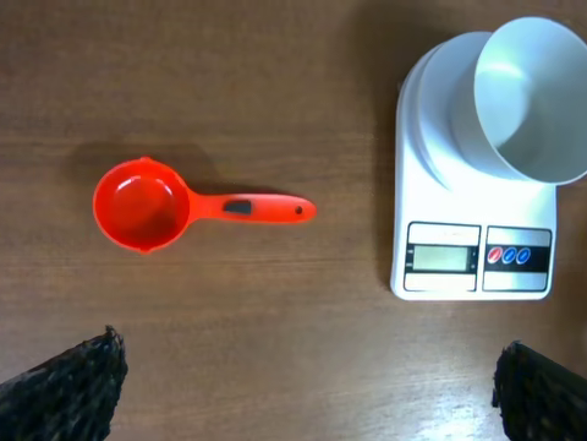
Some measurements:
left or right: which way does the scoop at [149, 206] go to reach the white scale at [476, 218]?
right
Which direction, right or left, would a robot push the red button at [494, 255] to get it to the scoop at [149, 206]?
left
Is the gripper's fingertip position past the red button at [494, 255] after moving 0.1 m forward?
no
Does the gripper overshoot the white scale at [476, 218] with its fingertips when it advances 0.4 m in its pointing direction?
yes
